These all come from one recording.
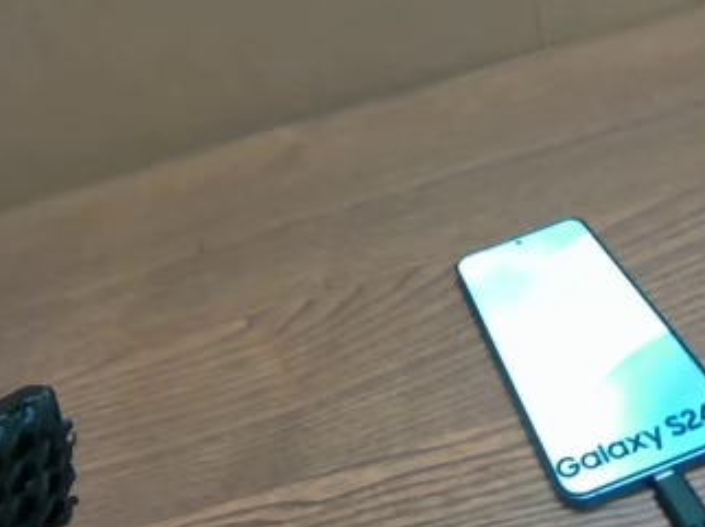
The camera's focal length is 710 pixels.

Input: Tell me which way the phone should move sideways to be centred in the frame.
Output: left
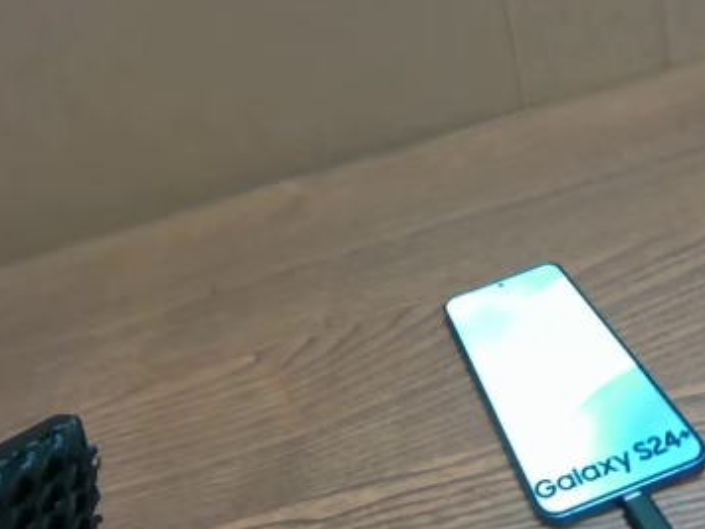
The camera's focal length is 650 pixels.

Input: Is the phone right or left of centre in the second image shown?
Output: right
